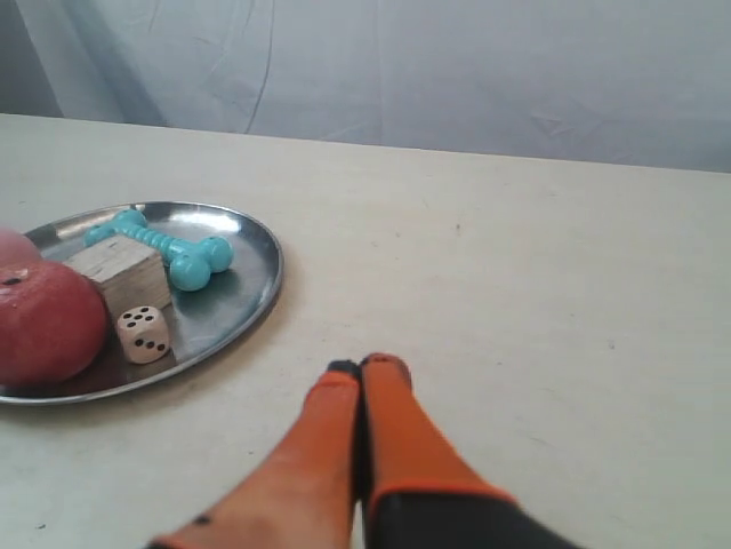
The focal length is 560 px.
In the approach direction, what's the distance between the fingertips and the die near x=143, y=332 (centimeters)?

approximately 23.4 cm

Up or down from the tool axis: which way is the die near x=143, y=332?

down

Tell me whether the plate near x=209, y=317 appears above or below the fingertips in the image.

above

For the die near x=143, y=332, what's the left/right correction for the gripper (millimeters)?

143 mm left

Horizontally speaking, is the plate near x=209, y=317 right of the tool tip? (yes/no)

no

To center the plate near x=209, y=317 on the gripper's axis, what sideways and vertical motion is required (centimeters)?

11.3 cm left and 12.3 cm down

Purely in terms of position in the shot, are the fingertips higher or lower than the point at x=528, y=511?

higher

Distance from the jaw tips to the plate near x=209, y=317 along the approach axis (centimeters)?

approximately 28.3 cm

